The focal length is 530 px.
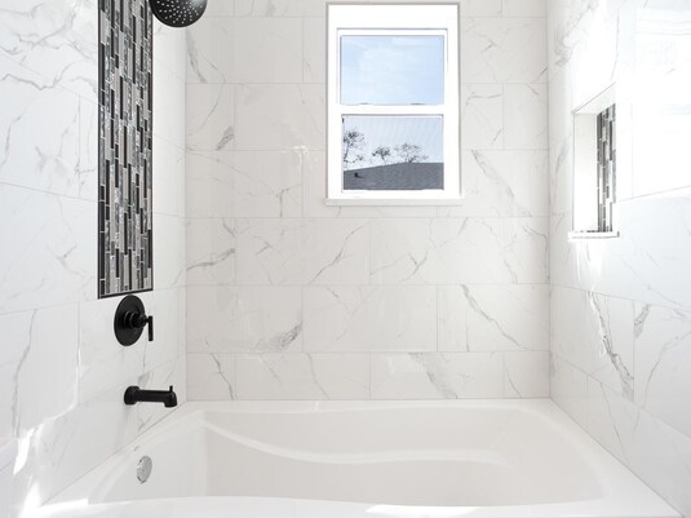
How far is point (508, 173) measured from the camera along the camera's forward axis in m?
2.37

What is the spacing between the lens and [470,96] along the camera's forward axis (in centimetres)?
237

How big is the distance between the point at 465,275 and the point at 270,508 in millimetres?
1352

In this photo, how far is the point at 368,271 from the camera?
93.7 inches

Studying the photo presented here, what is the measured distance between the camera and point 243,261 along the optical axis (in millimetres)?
2393

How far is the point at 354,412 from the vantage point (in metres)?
2.32

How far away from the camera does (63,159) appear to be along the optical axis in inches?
58.2

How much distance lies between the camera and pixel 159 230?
2.13 metres

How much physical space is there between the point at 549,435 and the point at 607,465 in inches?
15.1

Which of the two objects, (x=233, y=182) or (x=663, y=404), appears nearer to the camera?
(x=663, y=404)

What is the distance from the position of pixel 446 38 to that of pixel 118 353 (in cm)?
199

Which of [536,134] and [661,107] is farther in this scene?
[536,134]

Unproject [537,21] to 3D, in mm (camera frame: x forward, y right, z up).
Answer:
(2368, 866, 1069)

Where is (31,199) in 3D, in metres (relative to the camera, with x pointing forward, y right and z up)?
(1.34, -0.79, 0.15)

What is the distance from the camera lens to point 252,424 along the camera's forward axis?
229 centimetres

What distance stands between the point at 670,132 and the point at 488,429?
1426 millimetres

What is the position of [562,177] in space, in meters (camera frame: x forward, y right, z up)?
(2.18, 0.90, 0.34)

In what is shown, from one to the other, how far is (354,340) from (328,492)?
64 centimetres

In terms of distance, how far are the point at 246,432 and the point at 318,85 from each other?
1552 millimetres

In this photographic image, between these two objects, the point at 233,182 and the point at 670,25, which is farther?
the point at 233,182

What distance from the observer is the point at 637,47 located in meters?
1.53
